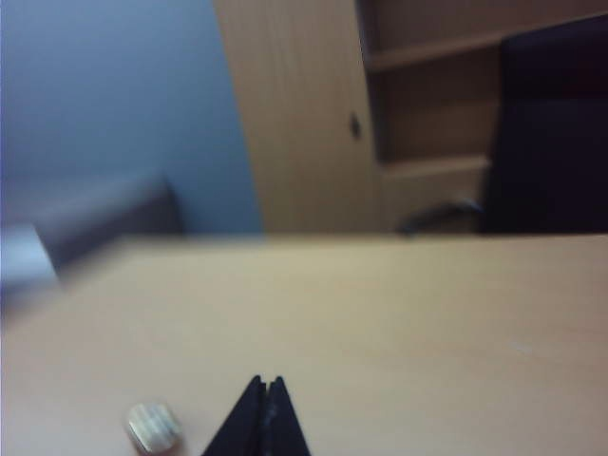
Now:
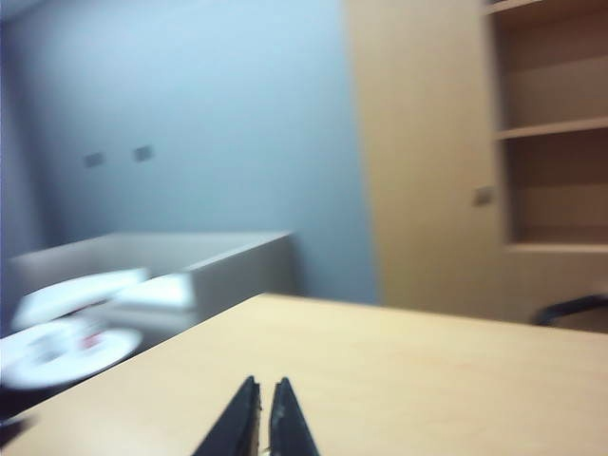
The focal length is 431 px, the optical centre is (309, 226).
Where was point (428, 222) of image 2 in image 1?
[307, 155]
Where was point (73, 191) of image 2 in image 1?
out of view
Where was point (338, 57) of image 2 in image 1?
out of view
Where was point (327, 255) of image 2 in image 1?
[208, 194]
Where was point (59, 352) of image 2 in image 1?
out of view
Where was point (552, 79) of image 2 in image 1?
[415, 8]
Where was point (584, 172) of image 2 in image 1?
[443, 101]
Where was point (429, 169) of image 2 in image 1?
[305, 100]
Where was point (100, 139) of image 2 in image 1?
out of view
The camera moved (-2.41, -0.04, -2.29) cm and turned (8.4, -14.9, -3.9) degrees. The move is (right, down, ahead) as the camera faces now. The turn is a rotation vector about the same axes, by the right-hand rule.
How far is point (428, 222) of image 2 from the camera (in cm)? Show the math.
In image 1: (307, 155)
Lens distortion: small
With the camera's turn undone = (307, 155) rotated by (-8.4, 14.9, 3.9) degrees = (424, 222)
Shift in x = 424 - 428 = -4 px, too small to triangulate
Depth ≈ 172.9 cm
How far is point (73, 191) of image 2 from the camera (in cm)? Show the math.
In image 1: out of view, so can't triangulate
Depth ≈ 348.7 cm
